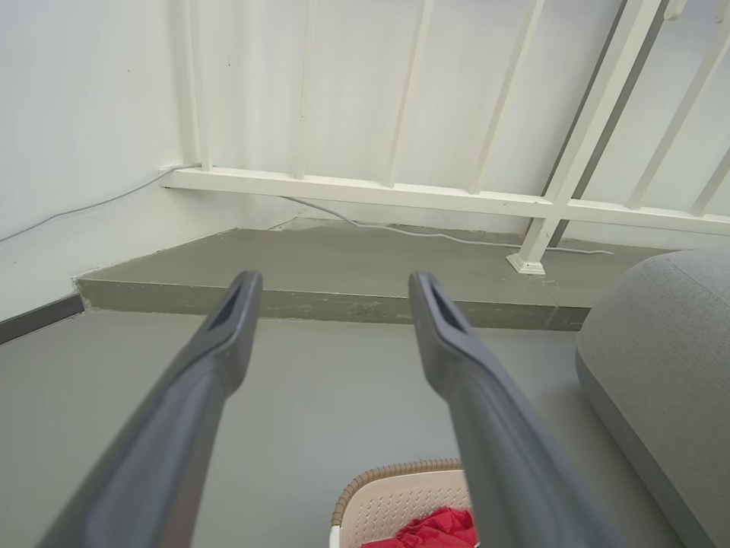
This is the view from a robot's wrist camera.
What distance is there between the basket @ (395,498) and pixel (395,68)?
(A) 0.865 m
(B) 1.717 m
Answer:
A
Am I right that pixel (395,68) is closer to the camera than the basket @ (395,498), or not?
(A) No
(B) Yes
Answer:
A
Please report the distance between the lens and pixel (337,513).
(A) 0.204 m
(B) 0.366 m
Answer:
B
